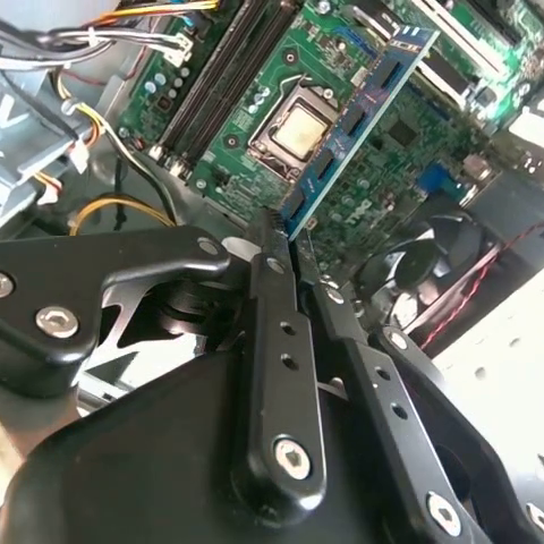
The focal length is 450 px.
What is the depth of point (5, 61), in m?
0.255
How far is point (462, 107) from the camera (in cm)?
27.2
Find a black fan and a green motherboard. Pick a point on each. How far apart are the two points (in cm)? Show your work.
Black fan: at (405, 278), depth ~ 29.6 cm
Green motherboard: at (324, 53), depth ~ 32.1 cm
Offset in the image plane ~ 16.8 cm
Depth offset = 32.1 - 29.6 = 2.5 cm
Straight-line distance = sqrt(offset in the image plane**2 + depth offset**2) = sqrt(16.8**2 + 2.5**2) = 17.0 cm
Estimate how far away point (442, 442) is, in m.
0.099
